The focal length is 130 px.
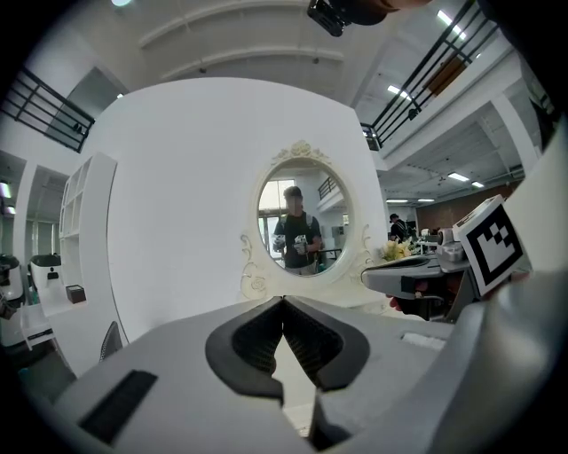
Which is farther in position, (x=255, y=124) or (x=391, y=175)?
(x=391, y=175)

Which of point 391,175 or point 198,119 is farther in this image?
point 391,175

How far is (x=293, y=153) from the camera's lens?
22.95 inches

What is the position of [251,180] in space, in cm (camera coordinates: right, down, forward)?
(-14.8, -22.1, 58.4)

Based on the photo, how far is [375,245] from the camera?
624 millimetres

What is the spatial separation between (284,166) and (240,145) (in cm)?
25.0

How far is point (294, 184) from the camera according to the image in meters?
0.625

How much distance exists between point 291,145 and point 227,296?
0.791m

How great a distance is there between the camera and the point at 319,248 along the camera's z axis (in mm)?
614

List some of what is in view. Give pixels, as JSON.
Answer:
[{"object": "oval mirror", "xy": [302, 222]}]

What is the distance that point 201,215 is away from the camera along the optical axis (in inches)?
22.95

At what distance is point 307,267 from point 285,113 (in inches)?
33.12

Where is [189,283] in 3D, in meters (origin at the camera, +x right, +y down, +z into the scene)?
(-0.482, 0.280, 0.573)

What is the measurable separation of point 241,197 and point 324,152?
1.524 feet

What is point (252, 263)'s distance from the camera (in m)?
0.567

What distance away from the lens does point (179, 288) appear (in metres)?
0.569

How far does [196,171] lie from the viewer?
589 mm
